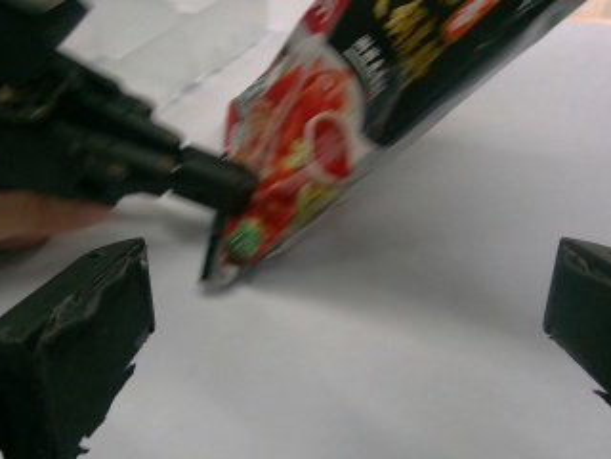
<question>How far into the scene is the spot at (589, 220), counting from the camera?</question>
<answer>Approximately 20.8 centimeters.</answer>
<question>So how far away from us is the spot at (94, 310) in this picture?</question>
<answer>Approximately 6.9 centimeters.</answer>
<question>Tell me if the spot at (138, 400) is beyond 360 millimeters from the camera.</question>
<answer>No.</answer>
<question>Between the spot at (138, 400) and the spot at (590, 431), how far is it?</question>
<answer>Approximately 17.3 centimeters.</answer>
